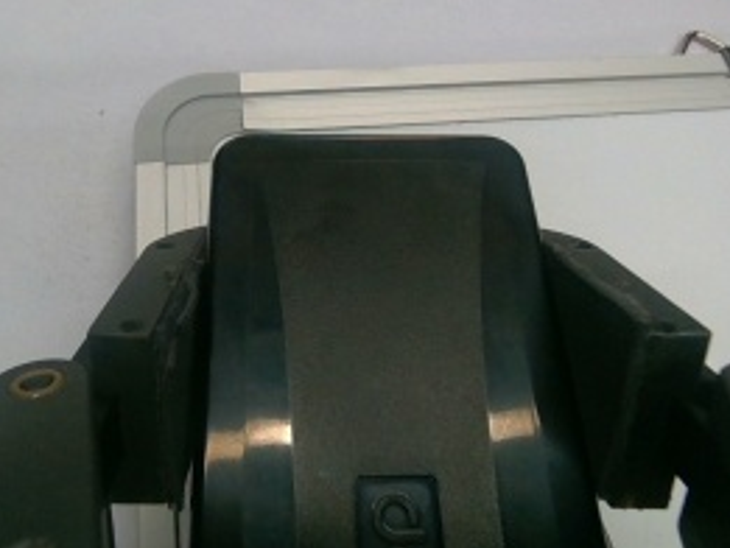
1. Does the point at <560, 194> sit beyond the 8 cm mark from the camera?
yep
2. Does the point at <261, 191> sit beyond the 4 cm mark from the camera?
yep
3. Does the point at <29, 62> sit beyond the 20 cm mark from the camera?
nope
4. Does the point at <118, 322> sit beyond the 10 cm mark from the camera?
nope
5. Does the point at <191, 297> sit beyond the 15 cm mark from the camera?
nope
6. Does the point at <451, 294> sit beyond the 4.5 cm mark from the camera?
yep
